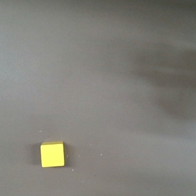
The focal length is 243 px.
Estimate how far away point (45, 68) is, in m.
0.565
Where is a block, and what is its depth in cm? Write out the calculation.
Position in the image: (52, 154)
Edges: (40, 155), (65, 153)
Size in pixels = √((65 − 40)² + (155 − 153)²) = 25 px
True size ≈ 5.5 cm
Depth = focal length × true size ÷ size in pixels = 243 × 5.5 ÷ 25 = 53.5 cm
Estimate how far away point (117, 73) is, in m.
0.567
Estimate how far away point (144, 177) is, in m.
0.585
